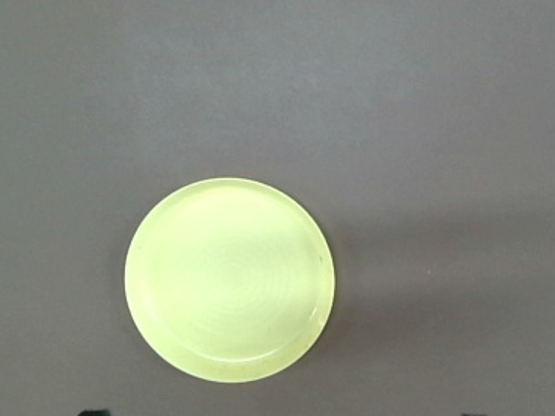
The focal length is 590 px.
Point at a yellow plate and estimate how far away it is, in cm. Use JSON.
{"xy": [229, 262], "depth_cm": 53.4}
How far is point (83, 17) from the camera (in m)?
0.511
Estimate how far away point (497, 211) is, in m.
0.533
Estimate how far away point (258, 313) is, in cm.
53.9
